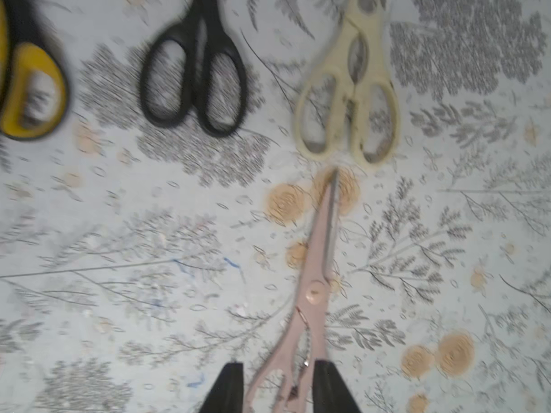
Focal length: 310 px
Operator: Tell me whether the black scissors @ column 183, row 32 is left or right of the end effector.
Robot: For the black scissors @ column 183, row 32, it's left.
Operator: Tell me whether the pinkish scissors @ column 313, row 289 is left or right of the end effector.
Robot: For the pinkish scissors @ column 313, row 289, it's right.
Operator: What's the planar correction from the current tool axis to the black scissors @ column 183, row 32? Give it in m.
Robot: Move 0.064 m left and 0.093 m up.
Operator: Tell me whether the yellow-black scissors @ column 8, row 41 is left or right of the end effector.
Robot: For the yellow-black scissors @ column 8, row 41, it's left.
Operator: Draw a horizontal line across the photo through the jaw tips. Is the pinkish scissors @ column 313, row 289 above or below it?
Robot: In the photo, the pinkish scissors @ column 313, row 289 is above the jaw tips.
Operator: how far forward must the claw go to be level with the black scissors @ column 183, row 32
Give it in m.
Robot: It's 0.165 m.
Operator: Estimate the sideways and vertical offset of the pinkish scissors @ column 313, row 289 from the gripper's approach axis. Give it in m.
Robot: You'd move 0.026 m right and 0.070 m down.
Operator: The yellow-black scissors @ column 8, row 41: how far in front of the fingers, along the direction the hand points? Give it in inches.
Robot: Around 5.4 in to go.
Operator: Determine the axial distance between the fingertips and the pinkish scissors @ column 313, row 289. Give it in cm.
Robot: 11.9 cm or so.
